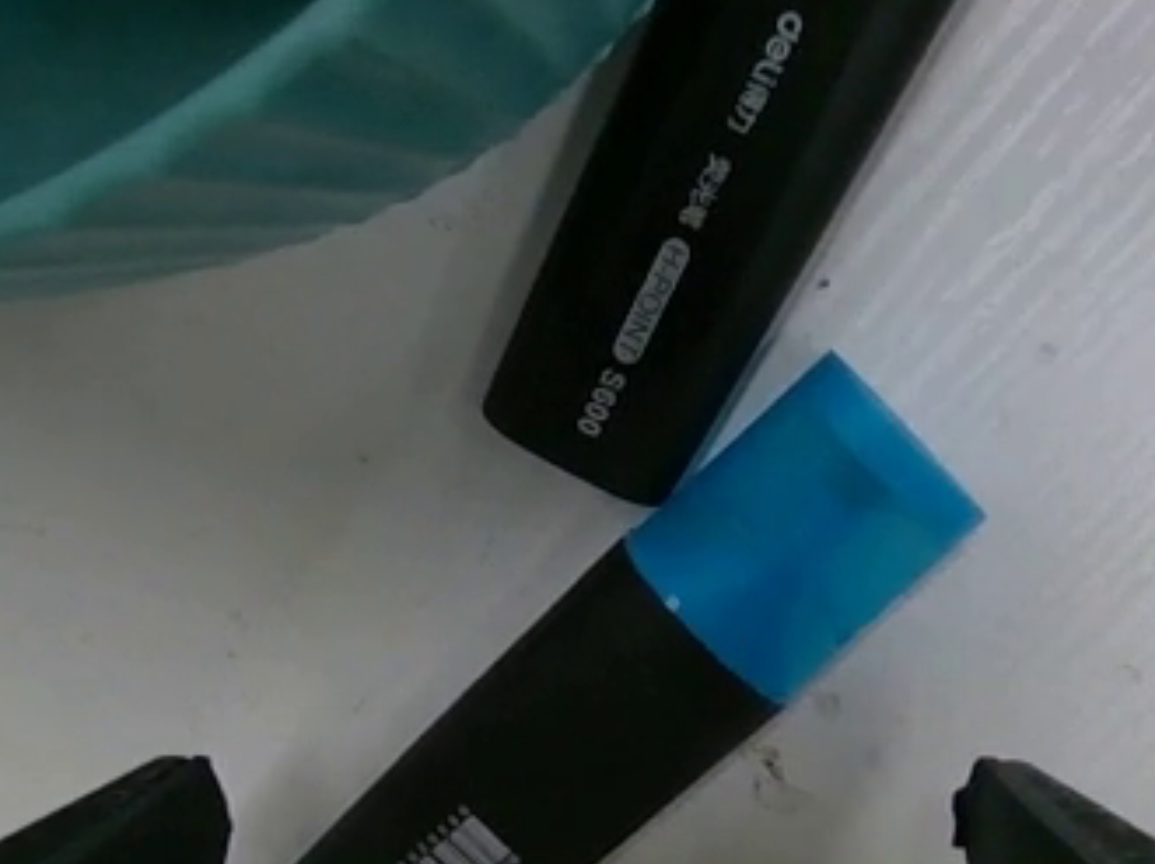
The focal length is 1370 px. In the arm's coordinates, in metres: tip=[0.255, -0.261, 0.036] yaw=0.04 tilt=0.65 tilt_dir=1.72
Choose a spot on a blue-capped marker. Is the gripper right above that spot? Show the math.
Blue-capped marker: pixel (708, 620)
Going straight down, the gripper lands at: (599, 764)
Offset right in the image ≈ 0.013 m
Offset up in the image ≈ 0.019 m
Image right, in the arm's axes = (cos(yaw), sin(yaw)) = (cos(0.04), sin(0.04)) = (0.999, 0.040)
Image up, in the arm's axes = (-sin(yaw), cos(yaw)) = (-0.040, 0.999)
Move = offset right × image right + offset up × image up = 0.013 × (0.999, 0.040) + 0.019 × (-0.040, 0.999) = (0.012, 0.020) m
New position = tip + move = (0.255, -0.261) + (0.012, 0.020) = (0.267, -0.241) m
Distance to move = √(0.012² + 0.020²) = 0.023 m
Lined up (within 0.02 m)? 0.023 ≥ 0.02, so no
